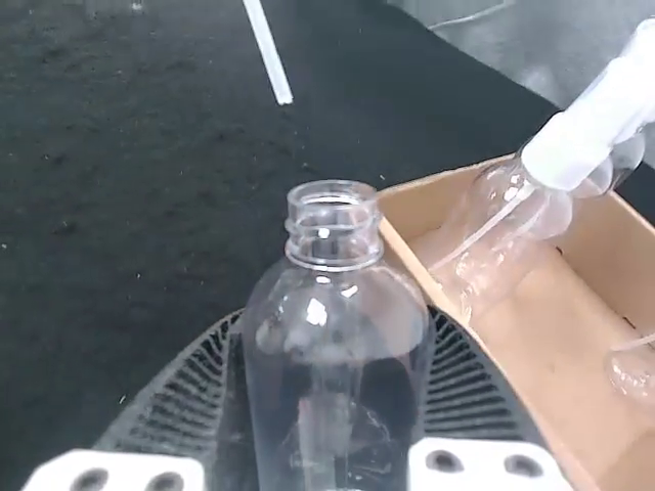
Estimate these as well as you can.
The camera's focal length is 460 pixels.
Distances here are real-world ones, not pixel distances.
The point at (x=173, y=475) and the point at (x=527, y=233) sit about 15.1 cm from each other.
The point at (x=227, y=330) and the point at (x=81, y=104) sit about 22.7 cm from each other.
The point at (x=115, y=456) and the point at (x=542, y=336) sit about 22.7 cm from each other.
